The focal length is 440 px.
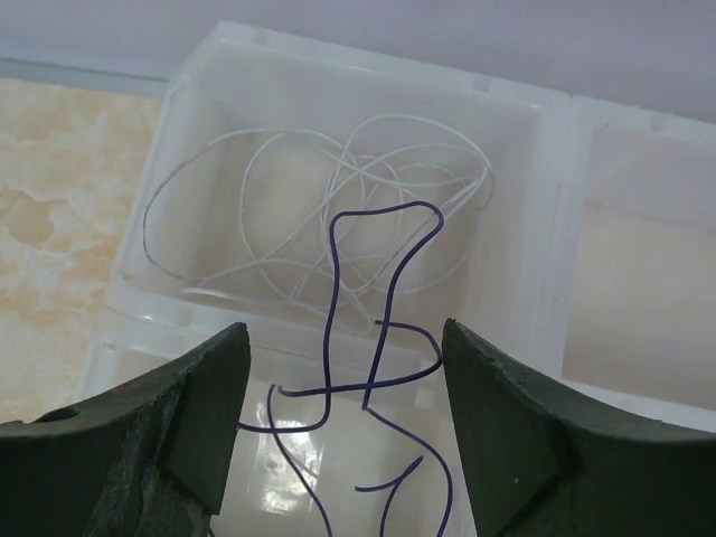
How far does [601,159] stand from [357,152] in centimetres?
11.4

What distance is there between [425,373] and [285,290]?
10.2 cm

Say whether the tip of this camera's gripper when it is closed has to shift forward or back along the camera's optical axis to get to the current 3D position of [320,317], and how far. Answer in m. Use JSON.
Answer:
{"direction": "forward", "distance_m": 0.080}

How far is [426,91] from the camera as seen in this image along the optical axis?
0.17 m

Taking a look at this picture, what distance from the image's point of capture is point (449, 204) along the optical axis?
235 millimetres

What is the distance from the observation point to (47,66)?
0.25 meters

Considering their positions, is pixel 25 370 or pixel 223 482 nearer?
pixel 223 482

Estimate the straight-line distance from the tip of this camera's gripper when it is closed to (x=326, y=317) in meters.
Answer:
0.08

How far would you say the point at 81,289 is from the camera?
0.23 metres

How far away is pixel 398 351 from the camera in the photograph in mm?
154

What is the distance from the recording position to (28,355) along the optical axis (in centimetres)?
22.7

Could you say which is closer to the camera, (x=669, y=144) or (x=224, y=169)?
(x=669, y=144)

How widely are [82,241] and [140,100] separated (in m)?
0.09

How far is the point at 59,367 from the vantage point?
226 mm

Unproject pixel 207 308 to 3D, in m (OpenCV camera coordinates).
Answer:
(-0.053, 0.013, 0.155)

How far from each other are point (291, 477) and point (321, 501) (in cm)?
1.9

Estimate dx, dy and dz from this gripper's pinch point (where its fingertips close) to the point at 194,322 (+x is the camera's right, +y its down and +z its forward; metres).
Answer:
(-0.054, -0.002, 0.005)

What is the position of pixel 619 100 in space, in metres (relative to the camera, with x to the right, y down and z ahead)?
(0.131, -0.086, 0.217)

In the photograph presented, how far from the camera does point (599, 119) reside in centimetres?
17.0

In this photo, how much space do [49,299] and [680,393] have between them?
1.114ft

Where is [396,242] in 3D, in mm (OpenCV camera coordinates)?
(21, -16, 236)

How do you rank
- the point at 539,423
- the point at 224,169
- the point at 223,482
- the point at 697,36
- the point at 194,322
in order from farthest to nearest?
the point at 224,169, the point at 697,36, the point at 194,322, the point at 223,482, the point at 539,423

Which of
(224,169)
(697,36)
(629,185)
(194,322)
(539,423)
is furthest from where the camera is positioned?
(224,169)

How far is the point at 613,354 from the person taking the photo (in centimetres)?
23.2

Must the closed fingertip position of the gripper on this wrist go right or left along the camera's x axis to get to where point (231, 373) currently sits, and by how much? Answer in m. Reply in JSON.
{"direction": "left", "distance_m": 0.031}

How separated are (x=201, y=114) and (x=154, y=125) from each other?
61 millimetres

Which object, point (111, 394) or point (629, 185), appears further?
point (629, 185)
